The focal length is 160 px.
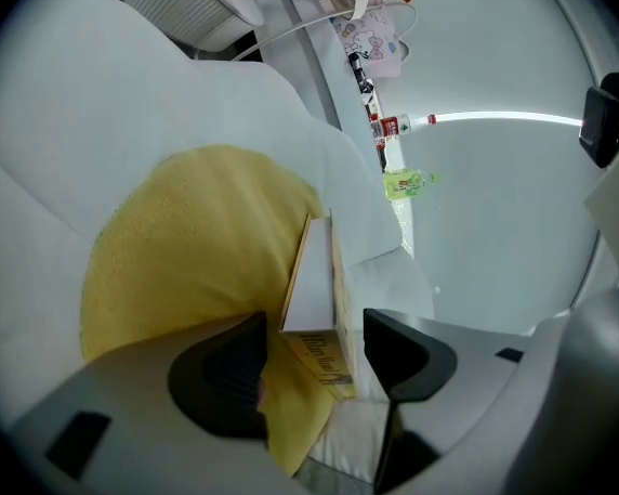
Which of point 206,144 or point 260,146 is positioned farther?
point 260,146

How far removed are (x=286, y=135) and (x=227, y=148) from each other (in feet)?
0.366

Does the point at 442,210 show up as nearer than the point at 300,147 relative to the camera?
No

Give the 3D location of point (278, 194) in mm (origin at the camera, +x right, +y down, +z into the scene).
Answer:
(-29, -49, 144)

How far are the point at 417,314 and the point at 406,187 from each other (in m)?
0.402

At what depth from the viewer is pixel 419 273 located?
0.443 m

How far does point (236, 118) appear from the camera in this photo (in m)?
0.125

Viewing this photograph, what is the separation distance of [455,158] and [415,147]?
0.198 m

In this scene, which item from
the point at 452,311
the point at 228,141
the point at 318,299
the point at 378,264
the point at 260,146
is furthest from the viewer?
the point at 452,311

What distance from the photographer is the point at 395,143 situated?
0.558m

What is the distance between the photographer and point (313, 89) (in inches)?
16.21

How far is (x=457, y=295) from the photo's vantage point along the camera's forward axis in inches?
31.07

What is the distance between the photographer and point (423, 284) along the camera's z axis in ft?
1.413

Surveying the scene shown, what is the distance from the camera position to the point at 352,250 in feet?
1.167

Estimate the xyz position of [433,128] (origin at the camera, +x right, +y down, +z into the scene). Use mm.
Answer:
(518, -491, 478)

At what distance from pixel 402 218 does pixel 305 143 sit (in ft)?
2.132

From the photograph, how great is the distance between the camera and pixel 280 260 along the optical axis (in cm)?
11.2

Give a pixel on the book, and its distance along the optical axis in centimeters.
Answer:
(314, 285), 9.3 centimeters
